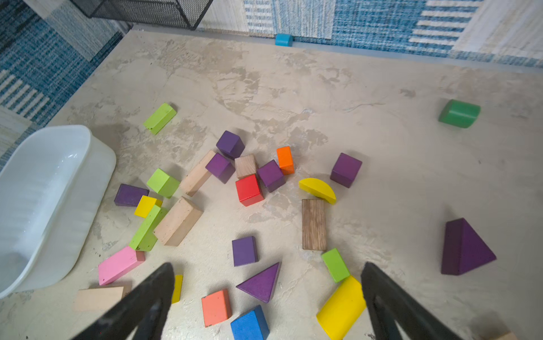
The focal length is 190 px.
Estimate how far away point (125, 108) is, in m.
0.429
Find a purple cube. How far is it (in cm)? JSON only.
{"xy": [348, 165], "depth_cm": 25.3}
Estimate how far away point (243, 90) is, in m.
0.381
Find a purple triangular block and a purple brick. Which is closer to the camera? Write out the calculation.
Purple triangular block: pixel (259, 286), depth: about 22.0 cm
Purple brick: pixel (230, 145), depth: about 30.0 cm
Comparison: 22.0 < 30.0
Answer: purple triangular block
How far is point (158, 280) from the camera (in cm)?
8.4
